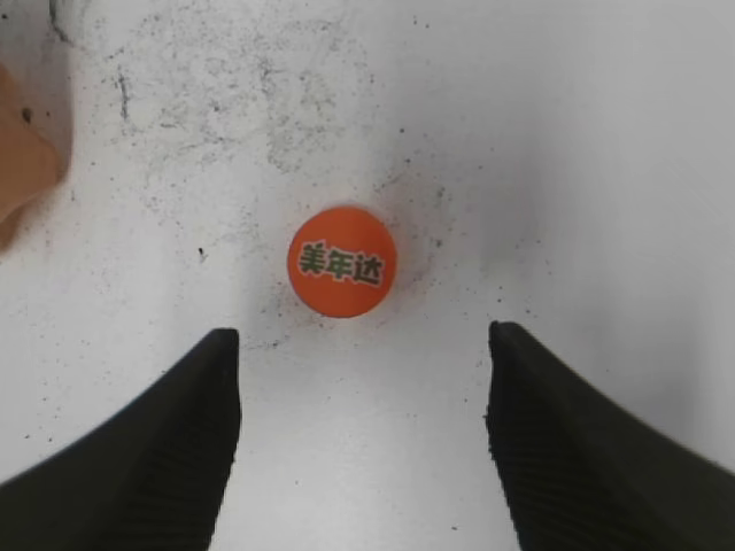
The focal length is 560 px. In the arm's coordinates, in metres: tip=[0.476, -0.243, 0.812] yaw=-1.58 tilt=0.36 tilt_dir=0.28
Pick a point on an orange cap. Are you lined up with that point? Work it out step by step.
Orange cap: at (341, 261)
Spot straight below the gripper: (376, 335)
Gap right in the picture ≈ -0.008 m
Gap up in the picture ≈ 0.022 m
Picture right, in the arm's axes = (cos(yaw), sin(yaw)) = (cos(-1.58), sin(-1.58)) = (-0.009, -1.000)
Picture up, in the arm's axes = (-sin(yaw), cos(yaw)) = (1.000, -0.009)
Move = gap right * picture right + gap up * picture up = -0.008 * (-0.009, -1.000) + 0.022 * (1.000, -0.009) = (0.022, 0.008) m
Goal = tip + move = (0.476, -0.243) + (0.022, 0.008) = (0.498, -0.235) m
Length of the move = sqrt(0.022^2 + 0.008^2) = 0.023 m
Lined up (within 0.02 m)? 0.023 >= 0.02, so no
